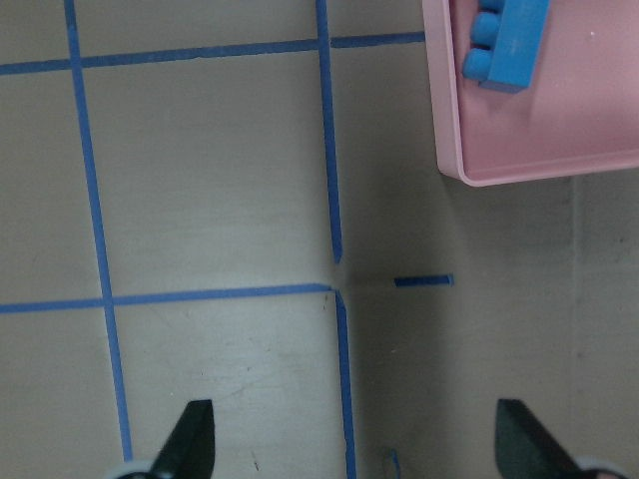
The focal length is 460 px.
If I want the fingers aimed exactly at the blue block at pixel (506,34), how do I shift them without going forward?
Right by 5.8 inches, up by 8.2 inches

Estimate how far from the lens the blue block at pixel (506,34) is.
Roughly 15.9 inches

